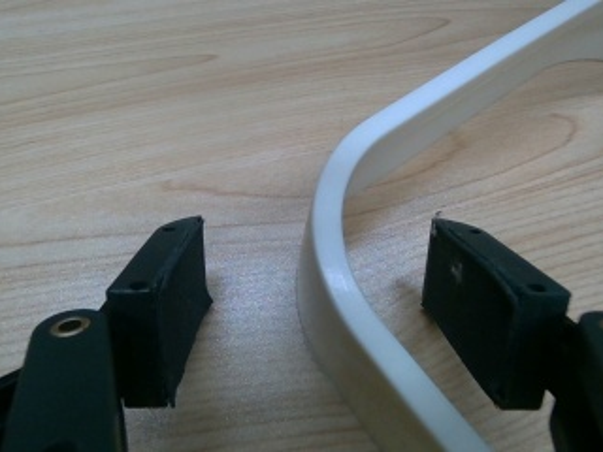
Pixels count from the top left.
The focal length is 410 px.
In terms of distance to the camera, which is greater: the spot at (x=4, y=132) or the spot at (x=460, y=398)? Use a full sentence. Of the two, the spot at (x=4, y=132) and the spot at (x=460, y=398), the farther is the spot at (x=4, y=132).
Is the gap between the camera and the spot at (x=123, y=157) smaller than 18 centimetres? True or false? true
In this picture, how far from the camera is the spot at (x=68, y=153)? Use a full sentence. The picture puts the spot at (x=68, y=153) at a depth of 12.7 centimetres.
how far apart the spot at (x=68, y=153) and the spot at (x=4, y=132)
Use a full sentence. The 3D distance between the spot at (x=68, y=153) and the spot at (x=4, y=132) comes to 2.5 centimetres.
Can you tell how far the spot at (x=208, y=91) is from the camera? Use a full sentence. The spot at (x=208, y=91) appears at a camera distance of 14.5 centimetres.
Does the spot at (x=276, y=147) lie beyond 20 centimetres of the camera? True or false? false
